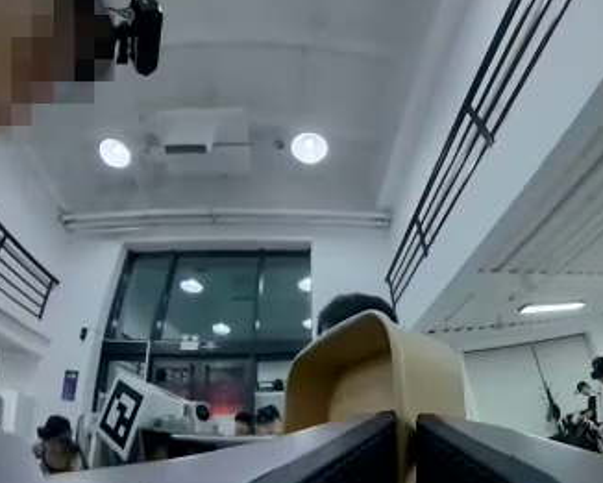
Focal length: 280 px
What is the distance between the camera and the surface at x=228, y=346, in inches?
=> 163.4 inches
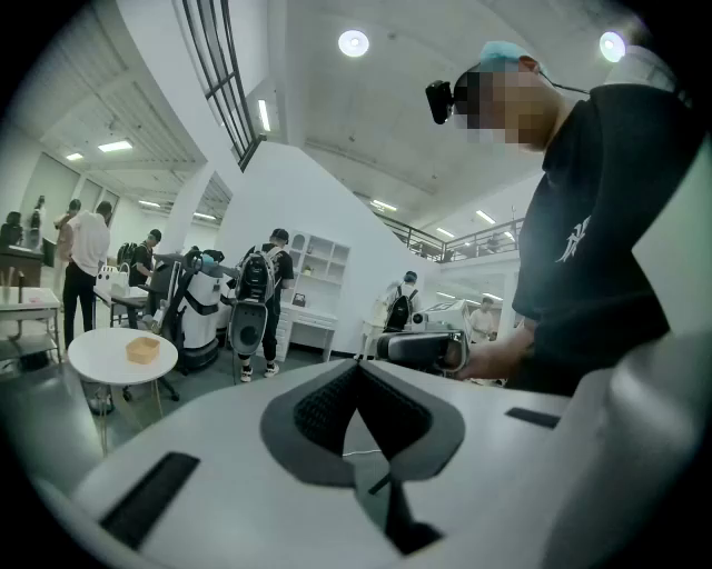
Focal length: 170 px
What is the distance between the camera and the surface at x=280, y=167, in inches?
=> 104.8 inches
